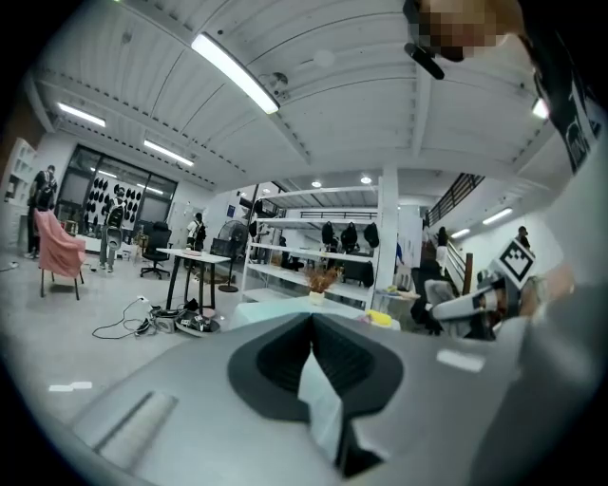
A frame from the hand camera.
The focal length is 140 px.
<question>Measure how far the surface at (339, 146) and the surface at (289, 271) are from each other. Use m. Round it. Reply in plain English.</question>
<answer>Going straight from the surface at (339, 146) to the surface at (289, 271) covers 2.4 m.</answer>
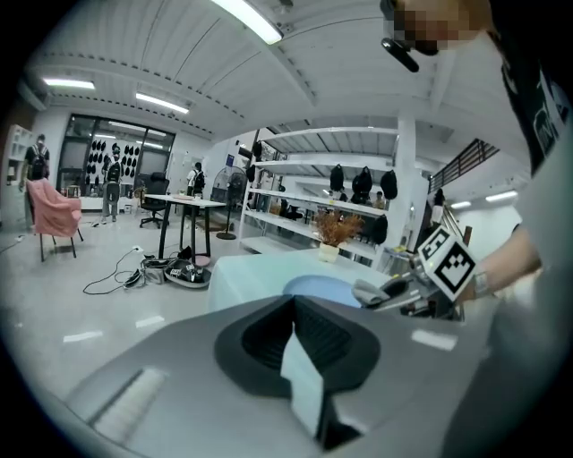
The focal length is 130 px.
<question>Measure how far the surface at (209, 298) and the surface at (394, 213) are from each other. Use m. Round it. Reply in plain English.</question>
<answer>Going straight from the surface at (209, 298) to the surface at (394, 213) covers 1.8 m.</answer>
